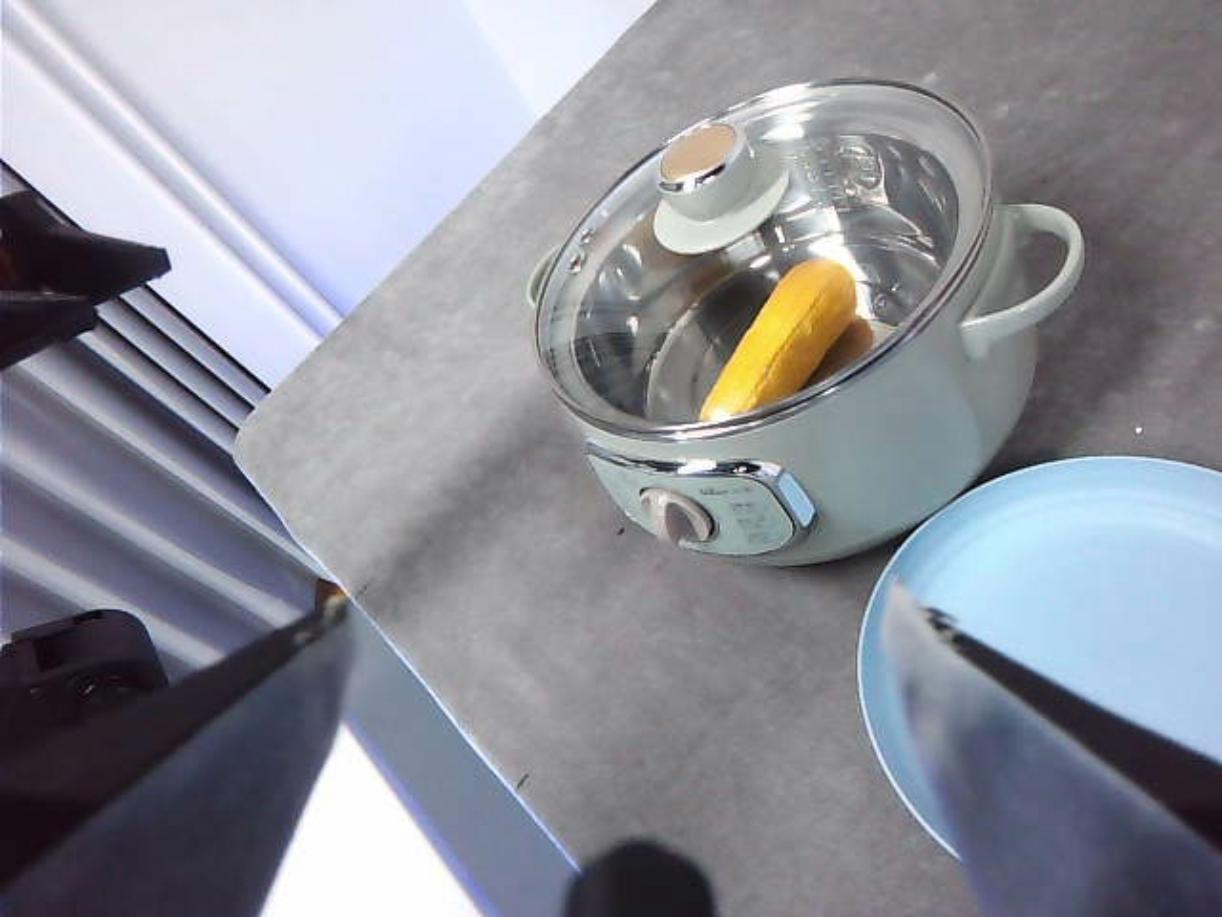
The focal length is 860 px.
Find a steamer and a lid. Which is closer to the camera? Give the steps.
Steamer: at (802, 461), depth ≈ 38.2 cm
Lid: at (764, 251), depth ≈ 52.3 cm
Depths: 38.2 < 52.3
Closer: steamer
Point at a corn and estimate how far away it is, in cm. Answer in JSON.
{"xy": [778, 339], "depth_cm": 45.5}
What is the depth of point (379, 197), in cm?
155.2
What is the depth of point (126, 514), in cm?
149.3
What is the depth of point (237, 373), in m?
1.588
